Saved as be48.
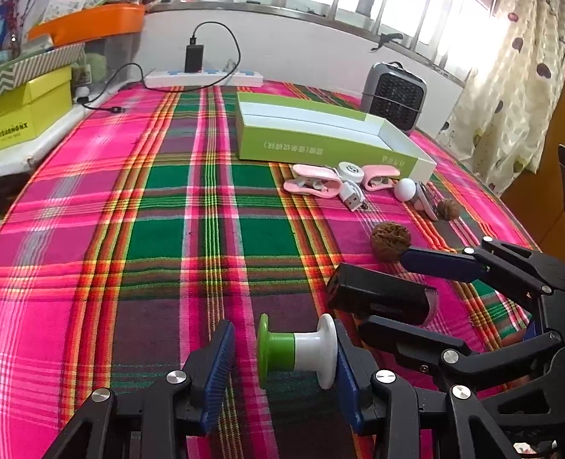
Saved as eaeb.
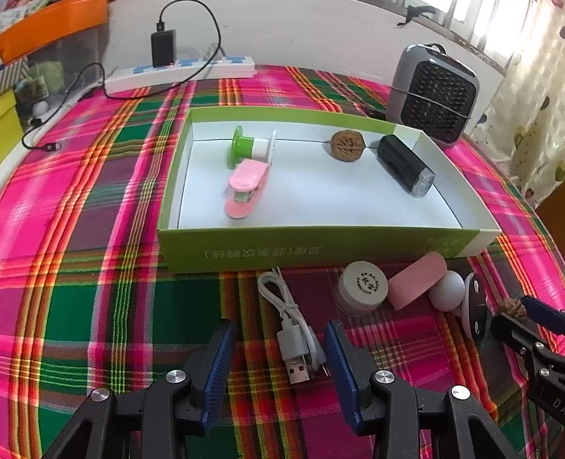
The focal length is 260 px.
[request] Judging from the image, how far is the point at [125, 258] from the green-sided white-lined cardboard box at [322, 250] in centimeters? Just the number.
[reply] 11.5
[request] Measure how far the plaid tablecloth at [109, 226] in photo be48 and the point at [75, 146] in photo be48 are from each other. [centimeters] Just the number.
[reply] 17.7
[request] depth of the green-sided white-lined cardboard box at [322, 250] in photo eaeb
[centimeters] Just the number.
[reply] 13.4
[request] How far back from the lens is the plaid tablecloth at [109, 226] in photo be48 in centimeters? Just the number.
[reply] 15.5
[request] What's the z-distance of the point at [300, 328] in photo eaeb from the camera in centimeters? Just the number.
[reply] 11.6
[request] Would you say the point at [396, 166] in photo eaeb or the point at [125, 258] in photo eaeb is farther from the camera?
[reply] point at [396, 166] in photo eaeb
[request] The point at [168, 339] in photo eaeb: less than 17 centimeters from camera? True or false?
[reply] True
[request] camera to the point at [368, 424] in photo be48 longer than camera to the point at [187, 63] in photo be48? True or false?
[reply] False
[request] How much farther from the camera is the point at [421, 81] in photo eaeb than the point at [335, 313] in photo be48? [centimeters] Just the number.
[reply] 10.7
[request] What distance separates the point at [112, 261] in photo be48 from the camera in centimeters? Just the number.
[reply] 13.6
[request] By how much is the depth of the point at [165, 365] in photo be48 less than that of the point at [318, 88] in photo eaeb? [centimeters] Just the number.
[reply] 28.6
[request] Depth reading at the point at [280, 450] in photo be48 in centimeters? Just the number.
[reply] 8.2
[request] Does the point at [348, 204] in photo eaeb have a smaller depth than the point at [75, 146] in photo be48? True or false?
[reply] True
